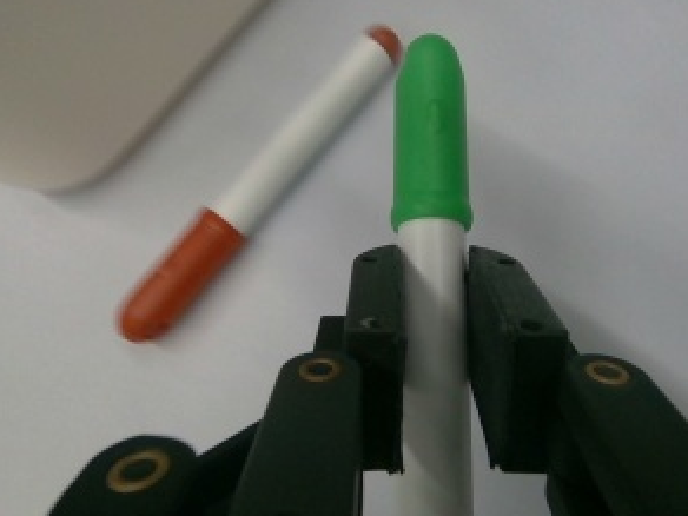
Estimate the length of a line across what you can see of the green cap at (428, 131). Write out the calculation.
True size ≈ 1.6 cm
Opposite edges: (394, 131), (465, 131)
Size in pixels = 465 − 394 = 71 px
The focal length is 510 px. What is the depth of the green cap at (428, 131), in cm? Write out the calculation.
Depth = focal length × true size ÷ size in pixels = 510 × 1.6 ÷ 71 = 11.5 cm
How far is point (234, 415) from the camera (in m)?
0.152
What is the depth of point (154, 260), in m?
0.174
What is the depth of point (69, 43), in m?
0.144
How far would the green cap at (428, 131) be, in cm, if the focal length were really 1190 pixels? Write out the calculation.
Depth = focal length × true size ÷ size in pixels = 1190 × 1.6 ÷ 71 = 26.8 cm
